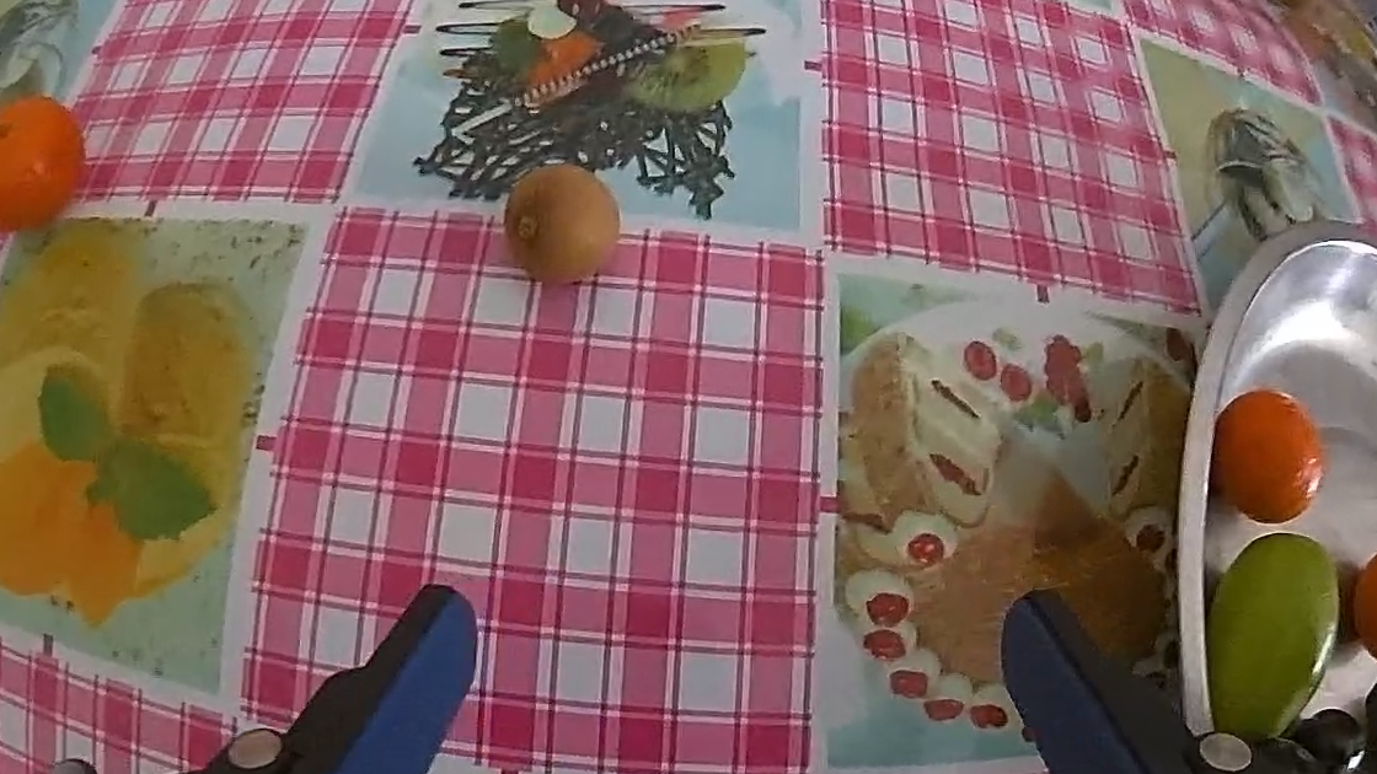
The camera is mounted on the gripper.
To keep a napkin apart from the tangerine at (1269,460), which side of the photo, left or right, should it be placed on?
left
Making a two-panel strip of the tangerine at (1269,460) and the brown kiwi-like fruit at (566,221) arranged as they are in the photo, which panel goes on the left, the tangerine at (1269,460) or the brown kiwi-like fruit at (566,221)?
the brown kiwi-like fruit
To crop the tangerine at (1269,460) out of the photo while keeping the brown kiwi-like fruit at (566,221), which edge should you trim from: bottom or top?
bottom
